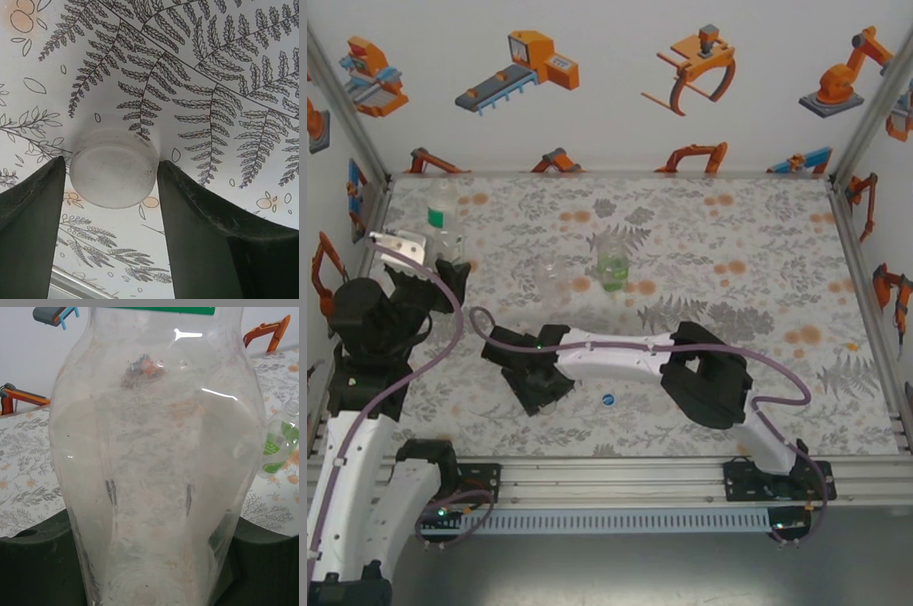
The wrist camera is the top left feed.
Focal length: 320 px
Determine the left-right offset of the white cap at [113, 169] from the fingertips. 0.2 centimetres right
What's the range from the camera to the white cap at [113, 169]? around 13.6 centimetres
